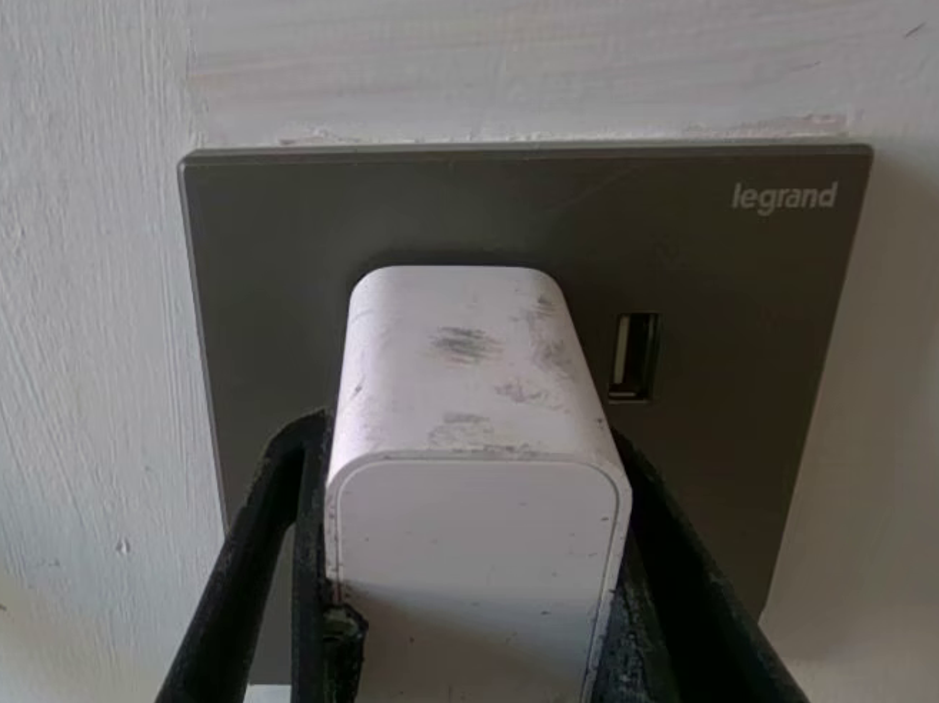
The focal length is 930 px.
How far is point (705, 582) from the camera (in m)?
0.087
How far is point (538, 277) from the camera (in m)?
0.110
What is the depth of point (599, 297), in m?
0.114
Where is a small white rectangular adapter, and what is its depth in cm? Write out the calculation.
Pixel: (470, 530)
Edge pixels: (326, 564), (620, 564)
Span in pixels = 620 - 326 = 294 px
Real span ≈ 2.7 cm
Depth = focal length · real span / span in pixels = 930 · 2.7 / 294 = 8.5 cm
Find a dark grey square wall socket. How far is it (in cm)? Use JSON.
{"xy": [741, 289], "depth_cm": 11.2}
